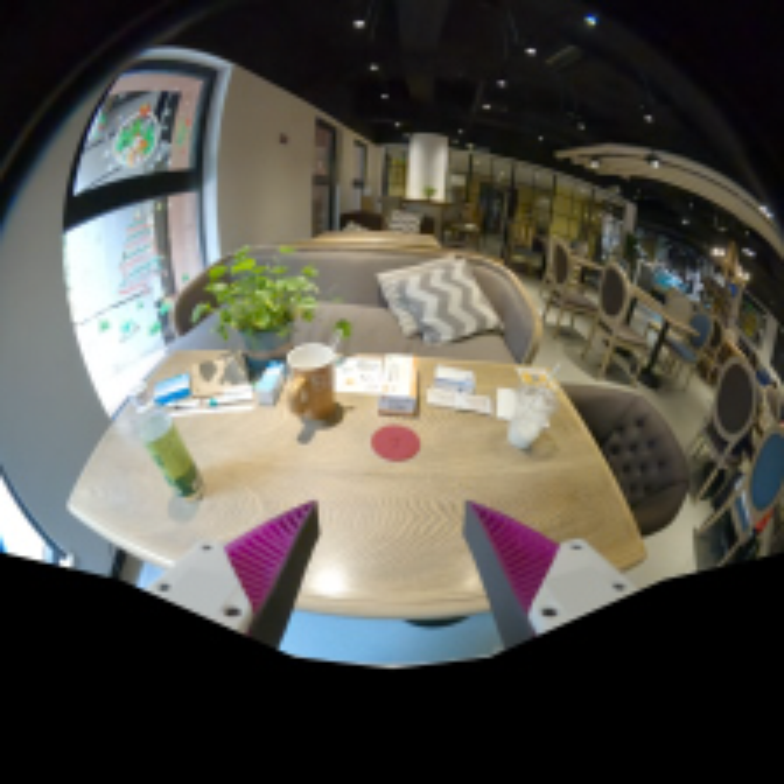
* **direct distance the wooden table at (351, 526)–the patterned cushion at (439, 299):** 117.6 centimetres.
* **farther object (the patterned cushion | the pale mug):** The patterned cushion.
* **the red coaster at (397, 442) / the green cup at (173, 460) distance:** 39.2 centimetres.
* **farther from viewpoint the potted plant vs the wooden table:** The potted plant.
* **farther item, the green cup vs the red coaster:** The red coaster.
